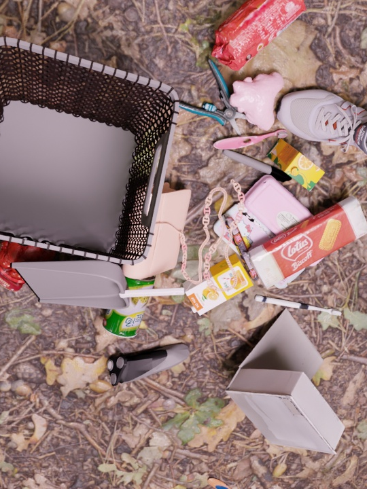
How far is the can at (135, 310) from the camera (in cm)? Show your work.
Edge pixels: (138, 279), (116, 336)
True size across the view ≈ 11.0 cm
Size in pixels = √((138 − 116)² + (336 − 279)²) = 61 px
Focal length ≈ 620 px
Depth = focal length × true size ÷ size in pixels = 620 × 11.0 ÷ 61 = 111.8 cm
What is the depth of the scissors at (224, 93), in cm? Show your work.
Edge pixels: (179, 106), (239, 132)
True size across the view ≈ 11.1 cm
Size in pixels = √((239 − 179)² + (132 − 106)²) = 65 px
Depth = focal length × true size ÷ size in pixels = 620 × 11.1 ÷ 65 = 105.9 cm
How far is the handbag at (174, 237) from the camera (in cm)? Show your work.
Edge pixels: (123, 274), (224, 189)
True size across the view ≈ 22.0 cm
Size in pixels = √((224 − 123)² + (274 − 189)²) = 132 px
Depth = focal length × true size ÷ size in pixels = 620 × 22.0 ÷ 132 = 103.3 cm
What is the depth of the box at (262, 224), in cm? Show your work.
Edge pixels: (232, 205), (303, 270)
True size across the view ≈ 17.9 cm
Size in pixels = √((303 − 232)² + (270 − 205)²) = 96 px
Depth = focal length × true size ÷ size in pixels = 620 × 17.9 ÷ 96 = 115.6 cm
